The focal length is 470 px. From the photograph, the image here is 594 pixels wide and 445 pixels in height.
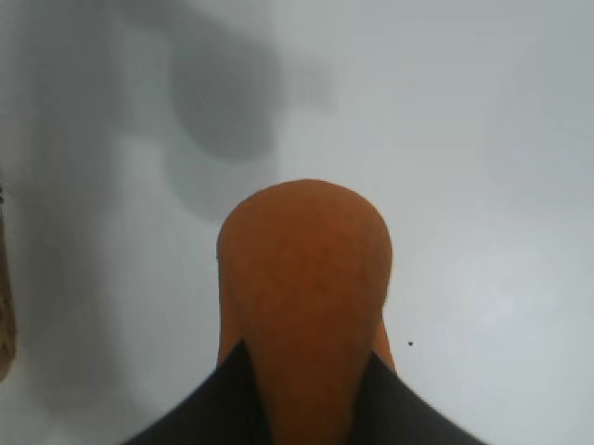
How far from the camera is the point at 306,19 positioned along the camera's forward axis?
0.892 feet

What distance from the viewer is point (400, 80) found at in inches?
10.69

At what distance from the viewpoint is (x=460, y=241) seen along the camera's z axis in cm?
28.1

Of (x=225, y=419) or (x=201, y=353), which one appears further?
(x=201, y=353)

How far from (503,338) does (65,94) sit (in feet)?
0.983

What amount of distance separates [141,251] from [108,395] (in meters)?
0.104

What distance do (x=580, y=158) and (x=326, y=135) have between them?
5.58 inches

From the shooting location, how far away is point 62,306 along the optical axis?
315mm

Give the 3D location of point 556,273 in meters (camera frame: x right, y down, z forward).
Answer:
(0.148, 0.036, 0.278)

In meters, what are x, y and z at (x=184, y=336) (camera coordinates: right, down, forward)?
(-0.075, 0.081, 0.311)

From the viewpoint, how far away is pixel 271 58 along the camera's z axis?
0.910ft

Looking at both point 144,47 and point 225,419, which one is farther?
point 144,47

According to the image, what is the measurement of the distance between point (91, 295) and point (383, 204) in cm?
19.8

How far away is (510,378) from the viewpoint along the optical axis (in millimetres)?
290

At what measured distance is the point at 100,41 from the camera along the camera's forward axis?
0.918 feet

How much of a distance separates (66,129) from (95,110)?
0.070 ft

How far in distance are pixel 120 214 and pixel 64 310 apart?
0.250ft

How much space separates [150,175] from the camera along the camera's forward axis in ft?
0.972

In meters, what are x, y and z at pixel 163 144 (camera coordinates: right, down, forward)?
(-0.083, -0.042, 0.292)

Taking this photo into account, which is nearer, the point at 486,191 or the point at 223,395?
the point at 223,395

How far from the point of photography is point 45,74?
0.285 meters
